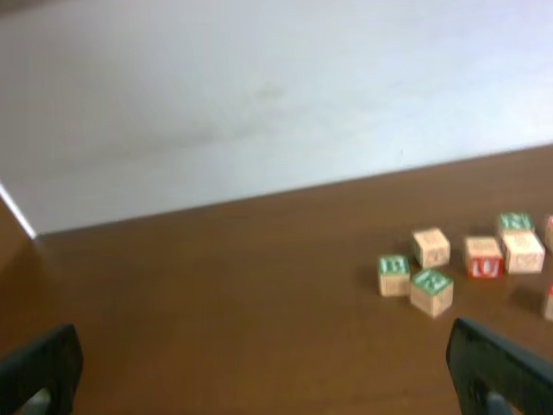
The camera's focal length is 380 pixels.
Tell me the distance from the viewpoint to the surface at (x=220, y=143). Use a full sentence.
From the lens, the surface at (x=220, y=143) is about 24.1 inches away.
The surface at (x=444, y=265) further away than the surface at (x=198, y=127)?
No
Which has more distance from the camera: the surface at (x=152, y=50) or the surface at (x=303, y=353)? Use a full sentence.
Ranking the surface at (x=303, y=353) and the surface at (x=152, y=50) by depth, the farther comes out as the surface at (x=152, y=50).
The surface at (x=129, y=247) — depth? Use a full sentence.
The depth at the surface at (x=129, y=247) is 23.9 inches.
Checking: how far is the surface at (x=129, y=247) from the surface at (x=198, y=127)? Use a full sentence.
From the surface at (x=129, y=247) to the surface at (x=198, y=127) it is 8.9 inches.
